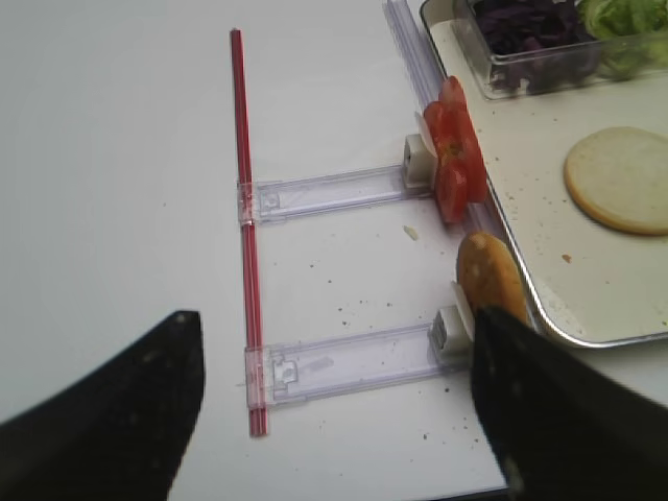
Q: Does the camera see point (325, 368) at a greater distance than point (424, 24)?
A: No
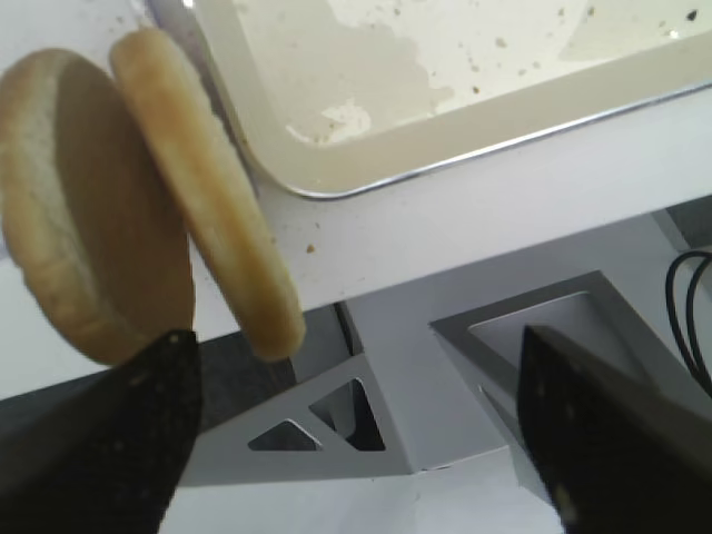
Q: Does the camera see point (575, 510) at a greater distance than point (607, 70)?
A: No
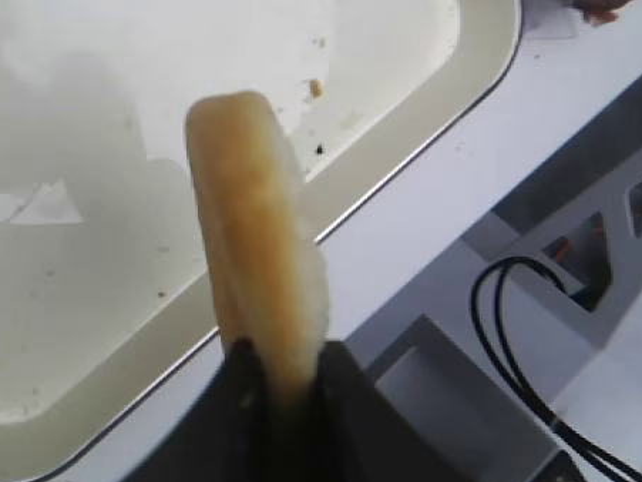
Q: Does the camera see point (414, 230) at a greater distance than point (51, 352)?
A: Yes
